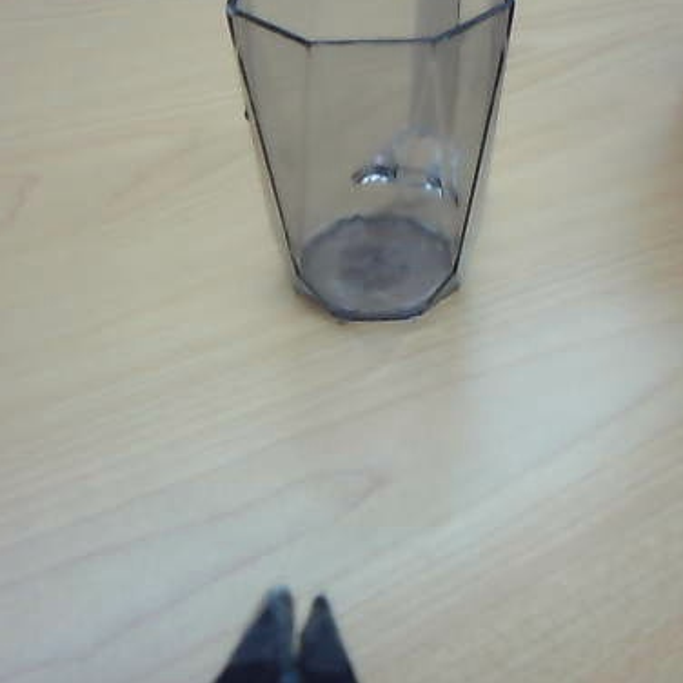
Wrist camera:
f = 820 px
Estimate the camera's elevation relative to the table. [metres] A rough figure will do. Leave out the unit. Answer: 0.19
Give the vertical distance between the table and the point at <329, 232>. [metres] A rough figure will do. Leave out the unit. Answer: 0.04
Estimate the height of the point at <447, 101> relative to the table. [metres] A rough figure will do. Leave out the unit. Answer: 0.08
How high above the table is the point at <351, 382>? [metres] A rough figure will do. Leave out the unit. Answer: 0.00
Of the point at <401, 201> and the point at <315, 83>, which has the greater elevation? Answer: point at <315, 83>
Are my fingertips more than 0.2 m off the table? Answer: No
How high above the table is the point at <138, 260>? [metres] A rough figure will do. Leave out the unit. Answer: 0.00
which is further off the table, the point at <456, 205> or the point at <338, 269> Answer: point at <456, 205>
